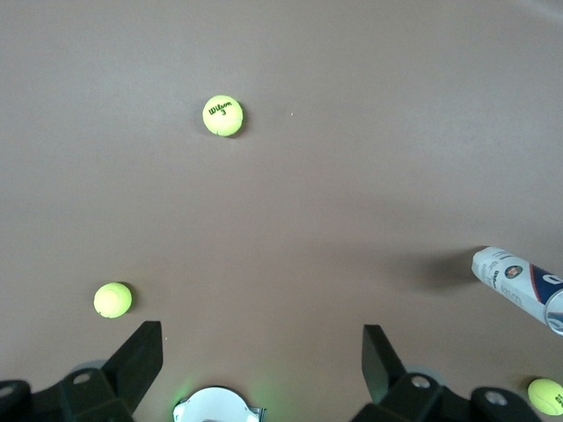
camera to pixel (18, 358) distance pls
(in cm) Roughly is fine. Digits only. 73
What is the depth value of pixel (89, 207)? (in cm) Roughly is fine. Digits only. 66
How much distance separates the camera from pixel (420, 403)? (in cm) Roughly is fine. Digits only. 9
Which has the lower depth value, pixel (409, 18) or pixel (146, 302)? pixel (409, 18)
